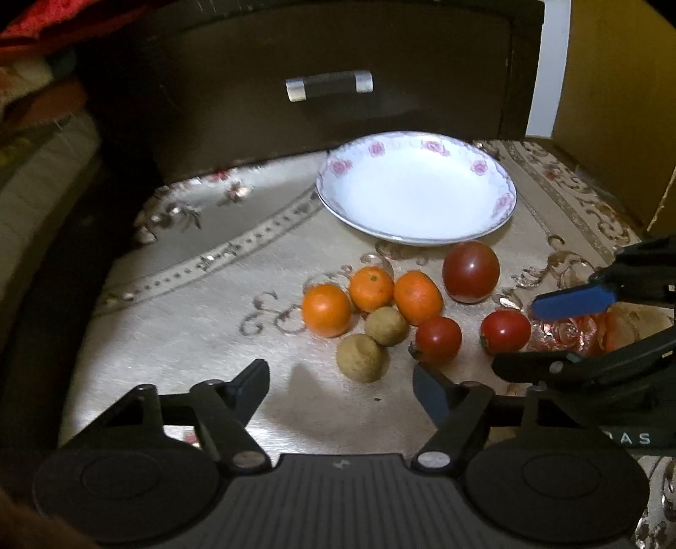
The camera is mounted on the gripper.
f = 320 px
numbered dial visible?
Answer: No.
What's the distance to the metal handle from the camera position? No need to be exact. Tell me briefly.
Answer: It's roughly 27 cm from the lens.
